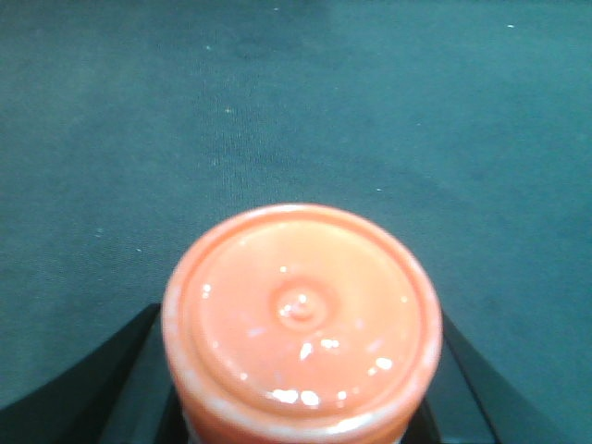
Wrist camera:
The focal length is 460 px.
Q1. depth from camera for the surface at <343, 260>
Reply in plain English.
A1. Estimated at 0.089 m.

Q2. The surface at <131, 55> — depth? Reply in plain English.
A2. 0.544 m or so.

Q3. What depth would a depth sensor at the camera report for the surface at <533, 425>? Reply in plain English.
A3. I'd say 0.075 m.

Q4. Find the distance between the surface at <424, 86> and the camera. Reply in plain English.
A4. The depth is 0.541 m.

Q5. distance from camera to the surface at <143, 108>? Reply in plain English.
A5. Its depth is about 0.482 m.

